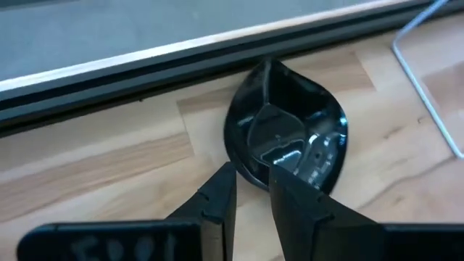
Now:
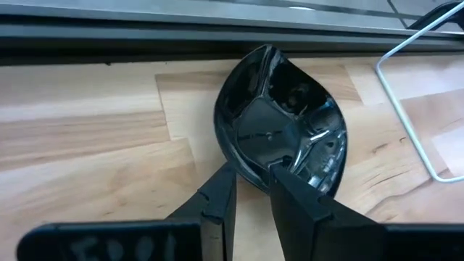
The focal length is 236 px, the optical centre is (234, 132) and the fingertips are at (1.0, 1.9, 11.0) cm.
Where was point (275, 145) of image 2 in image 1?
[284, 146]
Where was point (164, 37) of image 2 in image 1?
[179, 71]
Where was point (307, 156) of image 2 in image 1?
[310, 154]
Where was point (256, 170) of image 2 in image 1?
[263, 173]
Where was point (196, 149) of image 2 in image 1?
[216, 160]
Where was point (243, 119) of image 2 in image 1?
[254, 128]
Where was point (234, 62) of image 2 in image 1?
[244, 74]
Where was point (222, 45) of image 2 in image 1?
[229, 64]
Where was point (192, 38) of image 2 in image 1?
[202, 66]
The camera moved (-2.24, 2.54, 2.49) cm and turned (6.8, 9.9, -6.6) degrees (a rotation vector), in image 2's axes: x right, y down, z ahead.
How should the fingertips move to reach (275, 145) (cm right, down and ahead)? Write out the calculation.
In image 1: (284, 146)
Lens distortion: small
With the camera's turn undone = (284, 146) rotated by (-6.8, -9.9, 6.6) degrees = (239, 177)
Disparity in x = 239 - 275 = -36 px
Pixels from centre = 239 - 234 = 5 px
Depth = (focal length · move right - pixels from centre · move ahead) / disparity = (236 · (-2.24) - 5 · 2.49) / (-36) = (-528.64 - 12.45) / (-36) = -541.09 / (-36) = 15.0 cm
Right of the camera = (x - centre x) · depth / focal length = (275 - 234) · 15.0 / 236 = 2.6 cm
Down from the camera = (y - centre y) · depth / focal length = (145 - 132) · 15.0 / 236 = 0.8 cm
Offset = (right, down, depth) - fingertips = (2.6, 0.8, 15.0) - (1.0, 1.9, 11.0) = (1.6, -1.1, 4.0) cm
Between the fingers? no
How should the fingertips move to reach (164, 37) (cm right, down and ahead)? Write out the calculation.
In image 1: (179, 71)
Lens distortion: small
With the camera's turn undone = (179, 71) rotated by (-6.8, -9.9, 6.6) degrees = (142, 89)
Disparity in y = 89 - 37 = 52 px
Pixels from centre = 89 - 132 = -43 px
Depth = (focal length · move down - pixels from centre · move ahead) / disparity = (236 · 2.54 - (-43) · 2.49) / 52 = (599.44 - (-107.07)) / 52 = 706.51 / 52 = 13.6 cm
Right of the camera = (x - centre x) · depth / focal length = (164 - 234) · 13.6 / 236 = -4.0 cm
Down from the camera = (y - centre y) · depth / focal length = (37 - 132) · 13.6 / 236 = -5.5 cm
Offset = (right, down, depth) - fingertips = (-4.0, -5.5, 13.6) - (1.0, 1.9, 11.0) = (-5.0, -7.4, 2.6) cm
Between the fingers? no
